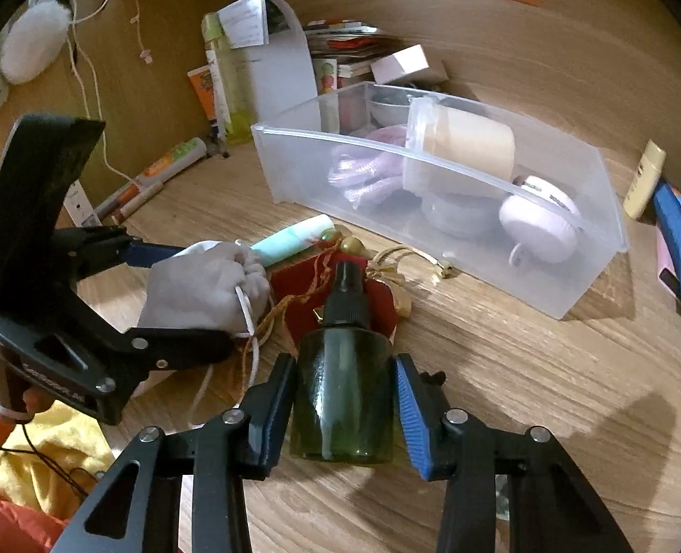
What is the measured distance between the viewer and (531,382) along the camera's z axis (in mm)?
124

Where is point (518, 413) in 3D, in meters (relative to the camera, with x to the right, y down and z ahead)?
(0.092, 0.069, 0.115)

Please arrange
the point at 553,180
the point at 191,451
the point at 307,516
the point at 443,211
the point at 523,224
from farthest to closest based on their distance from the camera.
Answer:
the point at 553,180
the point at 443,211
the point at 523,224
the point at 307,516
the point at 191,451

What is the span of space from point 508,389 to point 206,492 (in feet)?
0.472

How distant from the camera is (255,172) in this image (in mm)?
307

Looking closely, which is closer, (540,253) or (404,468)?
(404,468)

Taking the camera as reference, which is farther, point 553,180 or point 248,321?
point 553,180

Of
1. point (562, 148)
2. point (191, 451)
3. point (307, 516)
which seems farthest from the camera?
point (562, 148)

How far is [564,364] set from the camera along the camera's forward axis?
0.415 ft

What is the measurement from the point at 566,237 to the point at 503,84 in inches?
11.11

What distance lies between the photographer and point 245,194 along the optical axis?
0.906 feet

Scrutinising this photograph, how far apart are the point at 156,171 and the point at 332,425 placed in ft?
1.310

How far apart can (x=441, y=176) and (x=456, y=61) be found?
0.281 meters

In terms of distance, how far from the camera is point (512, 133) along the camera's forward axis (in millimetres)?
138

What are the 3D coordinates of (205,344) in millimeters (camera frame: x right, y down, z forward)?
(-65, 32, 124)

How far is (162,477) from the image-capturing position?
1.97 inches

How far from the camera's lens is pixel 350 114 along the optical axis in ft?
0.902

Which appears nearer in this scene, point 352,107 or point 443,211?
point 443,211

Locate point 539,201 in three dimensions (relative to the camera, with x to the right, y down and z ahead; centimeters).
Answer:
(9.4, -3.7, 10.9)

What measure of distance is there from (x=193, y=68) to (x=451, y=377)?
0.529 m

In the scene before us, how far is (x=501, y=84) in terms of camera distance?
25.8 cm

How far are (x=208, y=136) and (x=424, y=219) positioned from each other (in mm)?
435

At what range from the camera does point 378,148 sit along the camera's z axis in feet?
0.493
